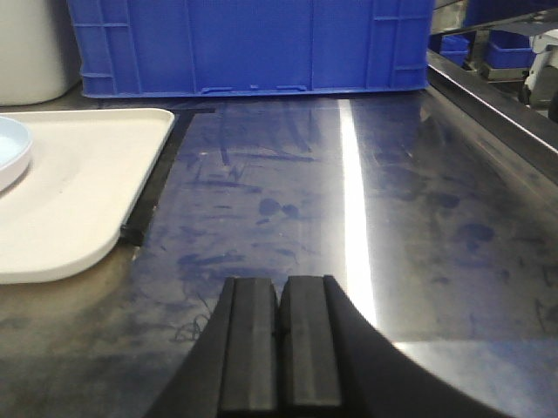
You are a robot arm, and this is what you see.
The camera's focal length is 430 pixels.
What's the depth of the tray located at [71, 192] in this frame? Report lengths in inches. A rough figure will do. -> 12 in
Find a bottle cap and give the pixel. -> I can't spot any bottle cap.
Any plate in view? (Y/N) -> Y
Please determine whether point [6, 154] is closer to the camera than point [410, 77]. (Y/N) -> Y
